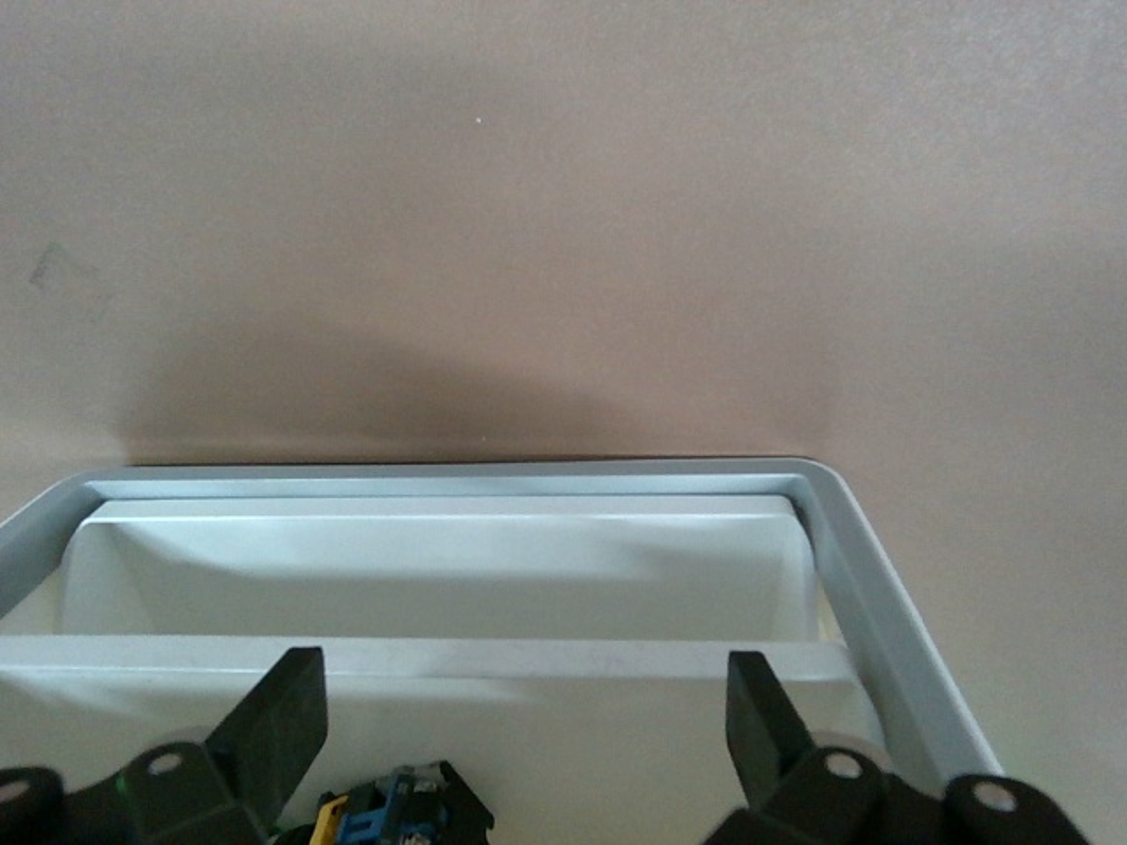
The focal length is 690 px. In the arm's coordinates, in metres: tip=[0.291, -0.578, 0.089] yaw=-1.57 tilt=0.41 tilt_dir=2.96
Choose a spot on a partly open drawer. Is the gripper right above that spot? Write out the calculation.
Partly open drawer: pixel (530, 653)
Going straight down, the gripper lands at: (531, 653)
Gap right in the picture: about 0.000 m
Gap up in the picture: about -0.002 m
Picture right, in the arm's axes = (cos(yaw), sin(yaw)) = (cos(-1.57), sin(-1.57)) = (0.001, -1.000)
Picture up, in the arm's axes = (-sin(yaw), cos(yaw)) = (1.000, 0.001)
Move = gap right * picture right + gap up * picture up = 0.000 * (0.001, -1.000) + (-0.002) * (1.000, 0.001) = (-0.002, 0.000) m
Target = tip + move = (0.291, -0.578) + (-0.002, 0.000) = (0.289, -0.578) m
Length of the move = sqrt((-0.002)^2 + 0.000^2) = 0.002 m
Lined up (within 0.02 m)? 0.002 < 0.02, so yes
